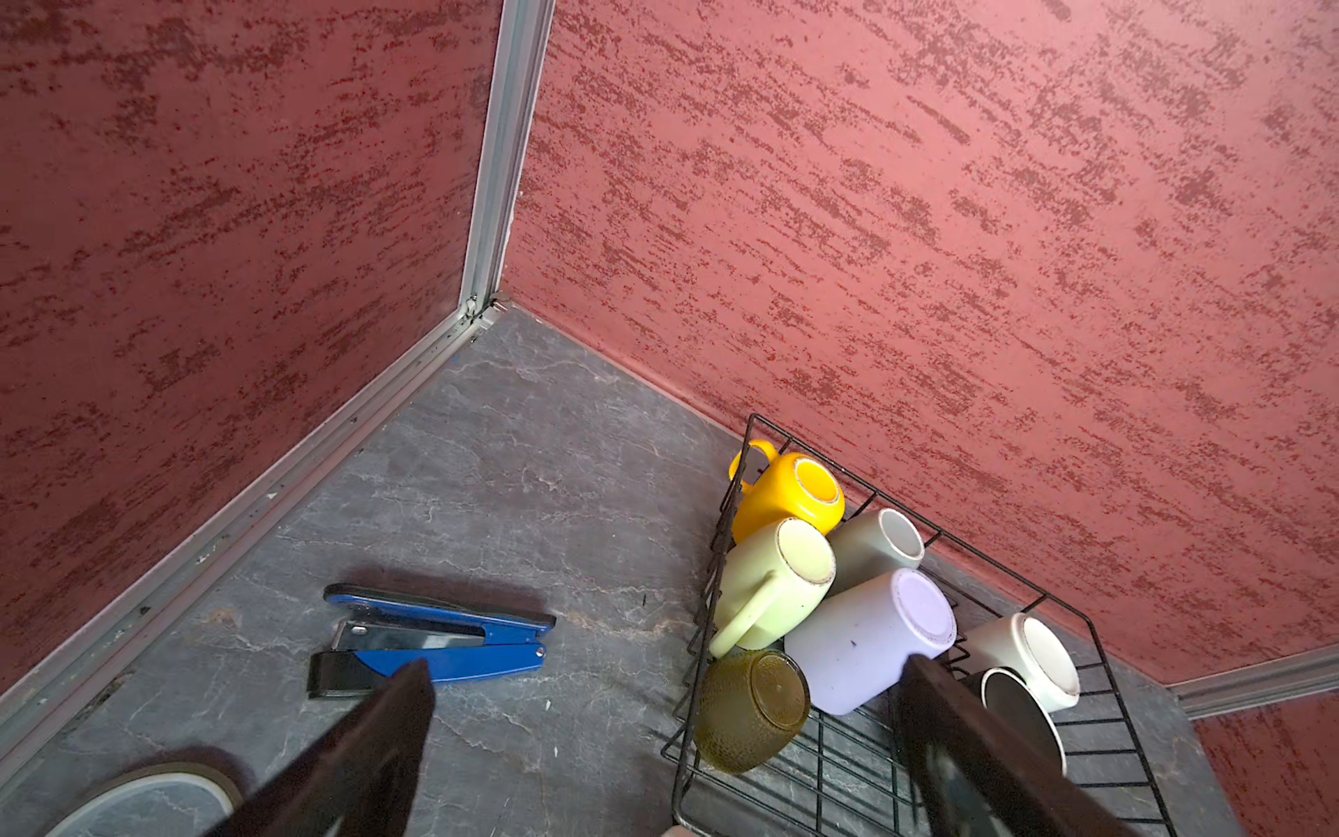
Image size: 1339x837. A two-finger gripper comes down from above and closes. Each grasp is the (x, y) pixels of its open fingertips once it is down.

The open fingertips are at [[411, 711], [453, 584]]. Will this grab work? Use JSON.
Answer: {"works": true}

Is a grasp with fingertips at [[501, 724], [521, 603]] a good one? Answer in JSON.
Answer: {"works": false, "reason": "off_balance"}

